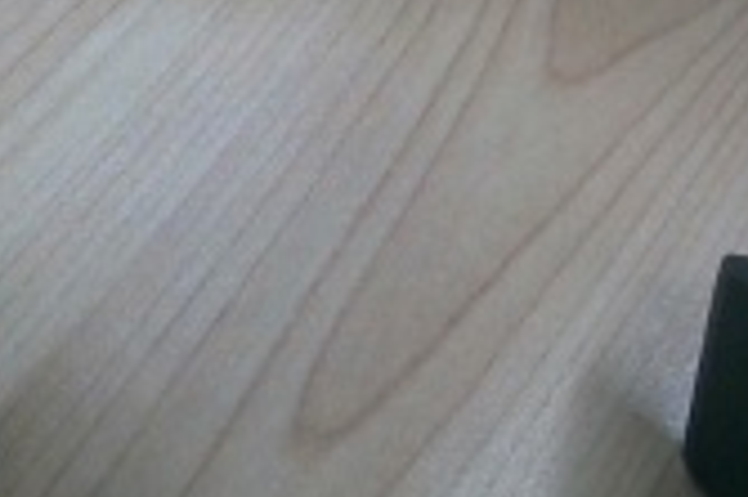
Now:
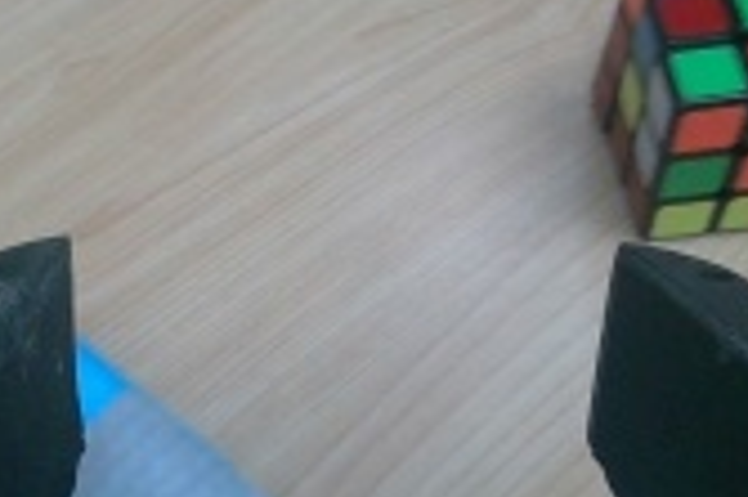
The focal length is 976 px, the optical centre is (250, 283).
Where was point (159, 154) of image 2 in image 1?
out of view
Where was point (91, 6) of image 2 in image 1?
out of view
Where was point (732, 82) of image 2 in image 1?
out of view
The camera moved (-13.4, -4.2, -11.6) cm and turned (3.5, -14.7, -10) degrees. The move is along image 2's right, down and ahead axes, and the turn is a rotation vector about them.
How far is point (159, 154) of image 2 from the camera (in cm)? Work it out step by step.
In image 1: out of view, so can't triangulate
Depth ≈ 30.9 cm
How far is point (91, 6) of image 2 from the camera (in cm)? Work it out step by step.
In image 1: out of view, so can't triangulate
Depth ≈ 35.1 cm
